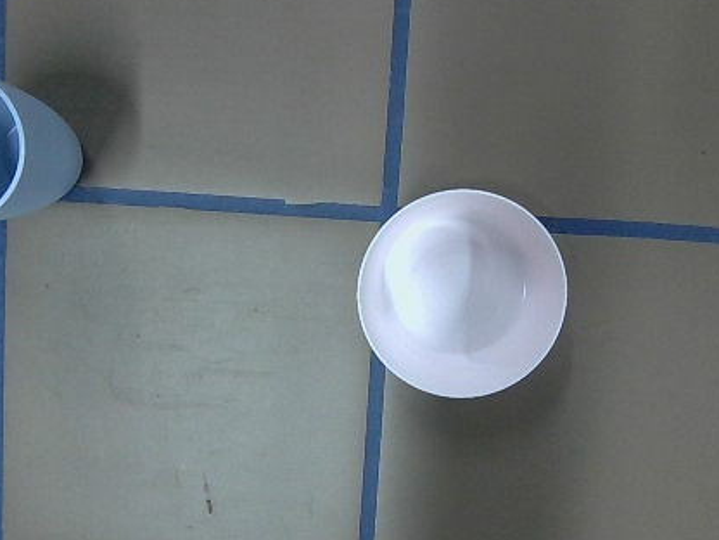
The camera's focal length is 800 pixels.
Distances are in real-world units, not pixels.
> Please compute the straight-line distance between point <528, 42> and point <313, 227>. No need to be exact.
171 mm.
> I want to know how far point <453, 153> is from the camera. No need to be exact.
489 mm.
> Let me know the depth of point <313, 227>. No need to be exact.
498 mm.
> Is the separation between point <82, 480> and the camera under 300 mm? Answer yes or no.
No.
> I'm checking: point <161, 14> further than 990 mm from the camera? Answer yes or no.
No.
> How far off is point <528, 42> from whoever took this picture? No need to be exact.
482 mm.
